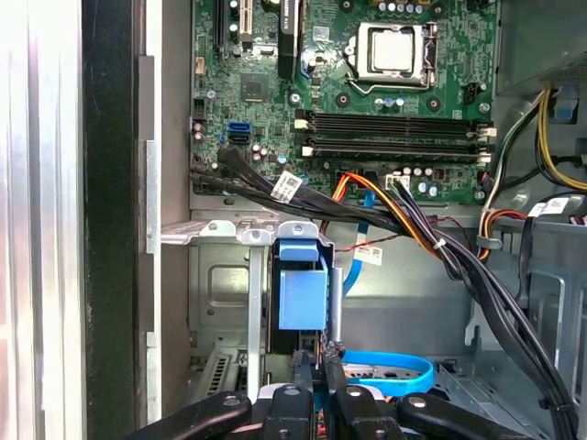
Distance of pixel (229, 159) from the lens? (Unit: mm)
approx. 240 millimeters

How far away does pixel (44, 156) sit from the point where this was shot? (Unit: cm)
approx. 29.9 centimeters

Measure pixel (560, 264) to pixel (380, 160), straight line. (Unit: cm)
approx. 14.0 centimeters

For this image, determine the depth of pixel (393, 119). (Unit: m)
approx. 0.287 meters

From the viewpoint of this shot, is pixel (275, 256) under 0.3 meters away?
yes

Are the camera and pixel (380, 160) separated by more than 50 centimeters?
no

